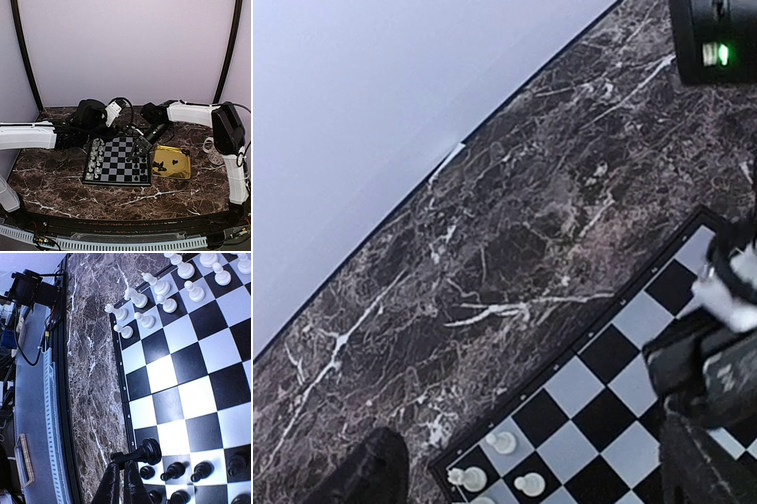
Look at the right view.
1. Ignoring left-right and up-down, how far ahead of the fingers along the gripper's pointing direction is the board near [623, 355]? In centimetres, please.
16.1 cm forward.
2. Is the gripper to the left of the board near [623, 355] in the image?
yes
